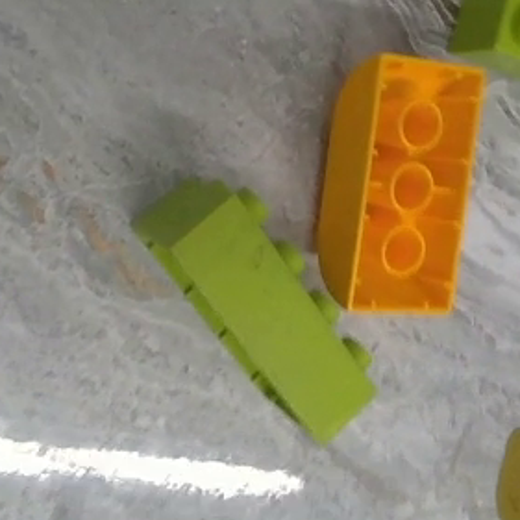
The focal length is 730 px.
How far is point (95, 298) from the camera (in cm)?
18.3
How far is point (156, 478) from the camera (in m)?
0.194
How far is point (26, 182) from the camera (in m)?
0.175
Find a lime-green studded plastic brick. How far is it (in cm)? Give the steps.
Position in the image: (243, 280)
Endpoints: (176, 189), (354, 416)
Span in the image = √((354 - 176)² + (416 - 189)²) = 288 px
Physical span ≈ 6.9 cm
Depth = focal length × physical span / span in the image = 730 × 6.9 / 288 = 17.5 cm
